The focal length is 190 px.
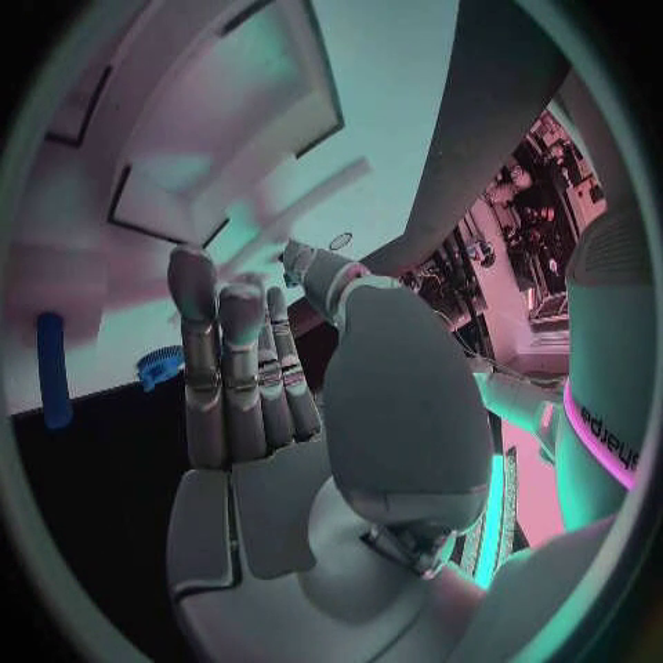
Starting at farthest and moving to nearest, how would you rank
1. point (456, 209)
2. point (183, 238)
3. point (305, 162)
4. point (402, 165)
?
1. point (456, 209)
2. point (402, 165)
3. point (305, 162)
4. point (183, 238)

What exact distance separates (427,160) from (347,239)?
0.292 ft

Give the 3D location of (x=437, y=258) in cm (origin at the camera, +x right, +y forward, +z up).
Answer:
(40.0, 58.2, 20.8)

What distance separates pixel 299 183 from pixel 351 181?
0.037 meters

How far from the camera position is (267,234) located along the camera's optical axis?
105 millimetres

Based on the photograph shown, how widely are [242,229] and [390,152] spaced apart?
0.313 feet

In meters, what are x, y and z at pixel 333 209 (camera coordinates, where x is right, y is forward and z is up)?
(0.005, 0.117, 0.066)

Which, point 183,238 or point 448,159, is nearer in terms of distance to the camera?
point 183,238

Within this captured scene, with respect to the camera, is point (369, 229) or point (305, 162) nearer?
point (305, 162)

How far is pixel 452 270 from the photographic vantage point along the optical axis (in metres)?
0.536

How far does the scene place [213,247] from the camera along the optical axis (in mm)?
89

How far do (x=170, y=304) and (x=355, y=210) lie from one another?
152 mm

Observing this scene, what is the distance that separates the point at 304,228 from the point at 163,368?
7.85 inches

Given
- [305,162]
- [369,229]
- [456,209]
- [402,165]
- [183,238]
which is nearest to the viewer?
[183,238]

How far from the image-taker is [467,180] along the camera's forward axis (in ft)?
0.523

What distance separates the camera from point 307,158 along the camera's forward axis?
7.2 centimetres

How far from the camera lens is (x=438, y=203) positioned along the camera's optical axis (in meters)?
0.193

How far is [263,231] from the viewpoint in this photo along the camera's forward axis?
101 mm

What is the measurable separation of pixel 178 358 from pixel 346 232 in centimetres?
21.5

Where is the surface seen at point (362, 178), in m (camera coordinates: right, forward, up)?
(0.023, 0.103, 0.078)

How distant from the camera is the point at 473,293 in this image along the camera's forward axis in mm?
516

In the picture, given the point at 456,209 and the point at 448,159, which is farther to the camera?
the point at 456,209

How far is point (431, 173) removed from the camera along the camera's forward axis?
0.126 metres
